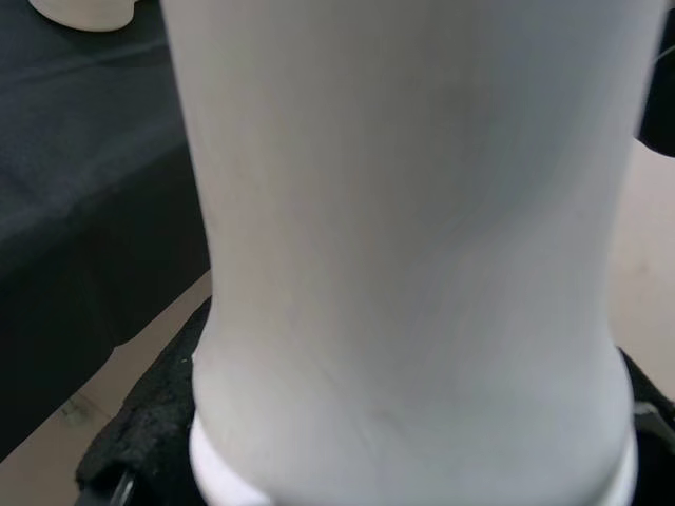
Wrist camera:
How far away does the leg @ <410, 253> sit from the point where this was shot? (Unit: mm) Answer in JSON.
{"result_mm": 55}
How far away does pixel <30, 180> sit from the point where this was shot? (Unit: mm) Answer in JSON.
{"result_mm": 172}
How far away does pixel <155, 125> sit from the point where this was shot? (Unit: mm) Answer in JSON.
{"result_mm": 212}
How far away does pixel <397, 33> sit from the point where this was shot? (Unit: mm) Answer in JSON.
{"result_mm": 48}
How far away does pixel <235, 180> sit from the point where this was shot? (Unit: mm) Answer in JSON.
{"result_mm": 60}
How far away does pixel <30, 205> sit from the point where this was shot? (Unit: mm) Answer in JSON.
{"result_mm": 166}
